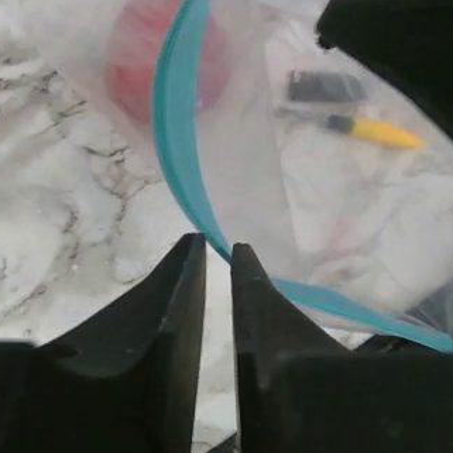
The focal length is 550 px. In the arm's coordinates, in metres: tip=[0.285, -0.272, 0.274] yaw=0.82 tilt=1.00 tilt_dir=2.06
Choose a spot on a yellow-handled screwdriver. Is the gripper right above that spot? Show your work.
Yellow-handled screwdriver: at (383, 133)
Spot straight below the gripper: (63, 228)
Error right in the image: about 0.268 m
Error up in the image: about 0.078 m
Image right, in the arm's axes = (cos(yaw), sin(yaw)) = (cos(0.82), sin(0.82)) = (0.682, 0.731)
Image up, in the arm's axes = (-sin(yaw), cos(yaw)) = (-0.731, 0.682)
Move = error right * image right + error up * image up = 0.268 * (0.682, 0.731) + 0.078 * (-0.731, 0.682) = (0.126, 0.249) m
Goal = tip + move = (0.285, -0.272) + (0.126, 0.249) = (0.411, -0.023) m
Distance to move = sqrt(0.126^2 + 0.249^2) = 0.279 m
Lined up (within 0.02 m)? 0.279 >= 0.02, so no
